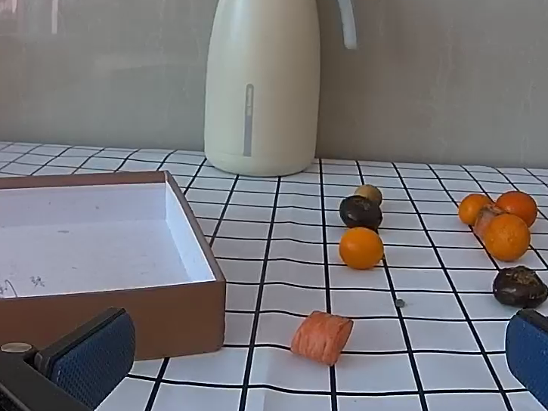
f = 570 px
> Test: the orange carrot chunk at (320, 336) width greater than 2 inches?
no
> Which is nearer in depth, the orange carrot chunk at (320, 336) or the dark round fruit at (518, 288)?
Going with the orange carrot chunk.
